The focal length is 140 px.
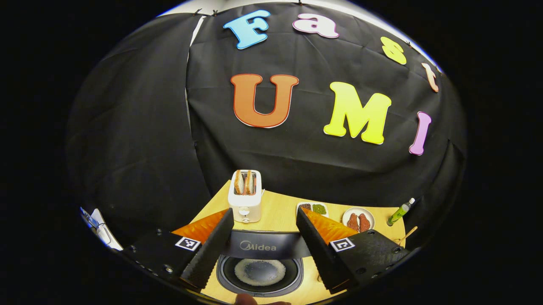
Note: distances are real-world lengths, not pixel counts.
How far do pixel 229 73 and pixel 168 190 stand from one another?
2.631 ft

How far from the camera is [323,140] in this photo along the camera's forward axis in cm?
58.4

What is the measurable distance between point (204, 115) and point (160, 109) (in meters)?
0.25

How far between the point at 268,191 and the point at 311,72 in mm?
677

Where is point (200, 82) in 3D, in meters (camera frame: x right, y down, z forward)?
(-0.361, -0.425, 0.543)

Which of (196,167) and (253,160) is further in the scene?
(196,167)

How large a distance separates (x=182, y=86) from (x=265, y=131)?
21.14 inches

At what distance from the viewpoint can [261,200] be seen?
431 millimetres

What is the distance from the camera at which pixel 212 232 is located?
0.08m

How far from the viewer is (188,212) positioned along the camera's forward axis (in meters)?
0.78

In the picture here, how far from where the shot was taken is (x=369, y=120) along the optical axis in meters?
0.48

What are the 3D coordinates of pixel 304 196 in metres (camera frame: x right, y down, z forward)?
(0.200, 0.273, 0.724)

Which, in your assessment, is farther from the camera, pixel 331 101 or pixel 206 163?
pixel 206 163

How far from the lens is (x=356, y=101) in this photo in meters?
0.47

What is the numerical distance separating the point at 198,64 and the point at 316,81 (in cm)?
61.0

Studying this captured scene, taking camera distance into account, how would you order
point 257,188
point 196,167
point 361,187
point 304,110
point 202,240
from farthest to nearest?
1. point 196,167
2. point 361,187
3. point 304,110
4. point 257,188
5. point 202,240

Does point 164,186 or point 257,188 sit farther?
point 164,186

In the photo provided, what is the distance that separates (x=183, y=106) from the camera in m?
0.58

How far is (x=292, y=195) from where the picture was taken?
2.410 ft

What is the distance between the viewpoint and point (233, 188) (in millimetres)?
455

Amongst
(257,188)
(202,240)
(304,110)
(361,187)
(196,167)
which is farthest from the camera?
(196,167)

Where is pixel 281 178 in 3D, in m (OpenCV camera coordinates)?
(0.059, 0.145, 0.703)

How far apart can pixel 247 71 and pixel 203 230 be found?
25.90 inches
